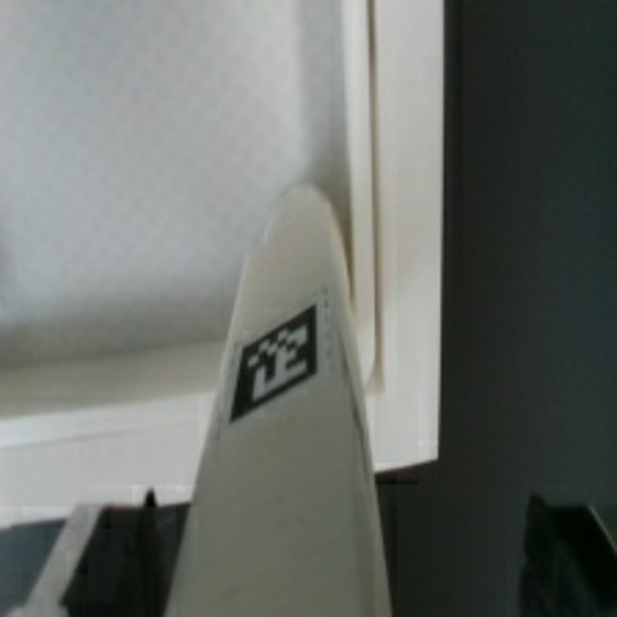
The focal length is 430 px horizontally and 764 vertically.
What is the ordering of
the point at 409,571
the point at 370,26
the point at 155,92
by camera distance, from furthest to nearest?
1. the point at 409,571
2. the point at 155,92
3. the point at 370,26

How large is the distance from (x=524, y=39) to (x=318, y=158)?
82 millimetres

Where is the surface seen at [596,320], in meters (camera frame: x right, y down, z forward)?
(0.123, 0.004, 0.190)

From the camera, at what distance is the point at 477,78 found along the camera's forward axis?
168 mm

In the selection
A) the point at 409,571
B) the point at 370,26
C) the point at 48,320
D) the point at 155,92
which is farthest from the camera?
the point at 409,571

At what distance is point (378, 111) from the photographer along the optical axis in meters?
0.142

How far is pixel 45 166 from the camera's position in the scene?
0.569 ft

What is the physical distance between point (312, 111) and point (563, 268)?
11.2cm

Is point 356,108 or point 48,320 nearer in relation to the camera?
point 356,108

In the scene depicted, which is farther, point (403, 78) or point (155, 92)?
point (155, 92)

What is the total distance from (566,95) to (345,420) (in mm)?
141

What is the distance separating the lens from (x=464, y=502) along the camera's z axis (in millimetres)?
210

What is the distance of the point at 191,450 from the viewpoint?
0.552ft

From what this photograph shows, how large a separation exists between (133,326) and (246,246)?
0.177ft

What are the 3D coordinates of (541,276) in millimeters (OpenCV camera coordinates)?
(97, -6, 185)

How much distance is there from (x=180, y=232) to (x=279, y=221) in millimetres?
48

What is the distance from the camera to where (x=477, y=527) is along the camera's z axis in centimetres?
21.3

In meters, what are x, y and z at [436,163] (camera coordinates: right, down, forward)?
(0.041, -0.026, 0.145)

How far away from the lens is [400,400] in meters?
0.165

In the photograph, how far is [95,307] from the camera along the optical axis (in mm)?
187

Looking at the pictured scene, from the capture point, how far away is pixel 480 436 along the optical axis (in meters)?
0.202

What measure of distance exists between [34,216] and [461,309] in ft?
0.588

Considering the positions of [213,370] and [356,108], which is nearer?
[356,108]
